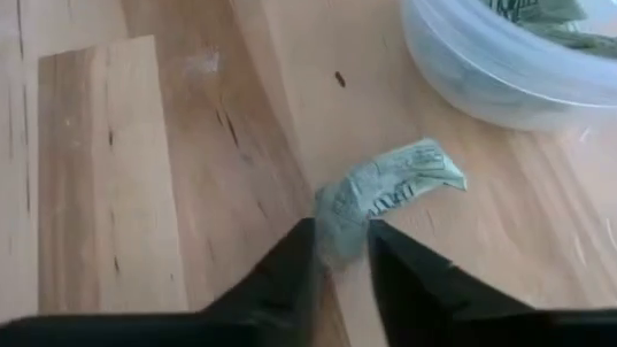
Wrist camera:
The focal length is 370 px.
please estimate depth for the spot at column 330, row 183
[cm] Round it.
Approx. 12 centimetres.
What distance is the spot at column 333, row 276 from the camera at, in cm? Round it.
Approx. 11 centimetres.
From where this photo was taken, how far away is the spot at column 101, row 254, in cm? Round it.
Approx. 12 centimetres.
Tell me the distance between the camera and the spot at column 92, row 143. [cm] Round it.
Approx. 13 centimetres.
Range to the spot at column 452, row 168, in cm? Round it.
Approx. 12 centimetres.
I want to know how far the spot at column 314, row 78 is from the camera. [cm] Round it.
Approx. 14 centimetres.
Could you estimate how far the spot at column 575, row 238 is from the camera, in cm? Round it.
Approx. 12 centimetres.
